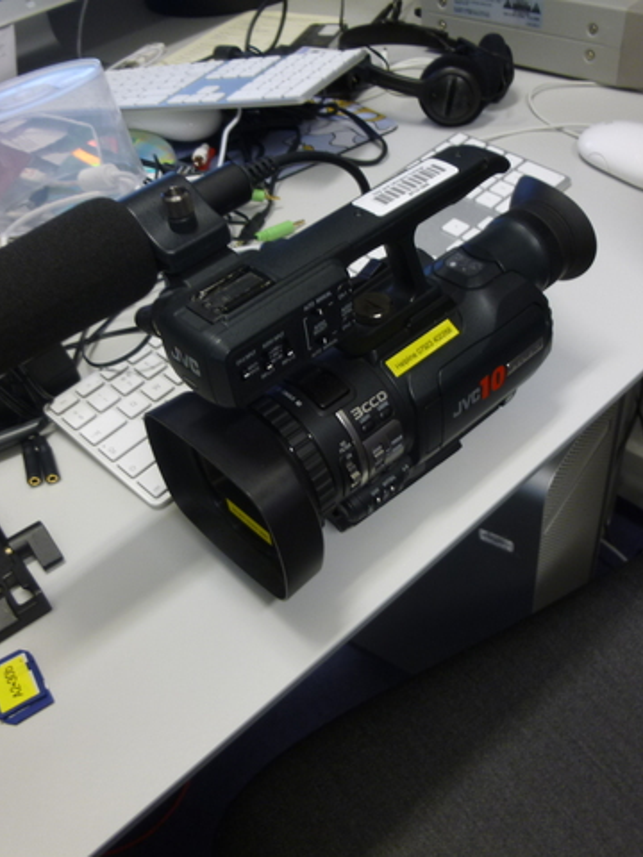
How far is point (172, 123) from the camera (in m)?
0.788
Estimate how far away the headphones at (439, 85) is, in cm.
78.6
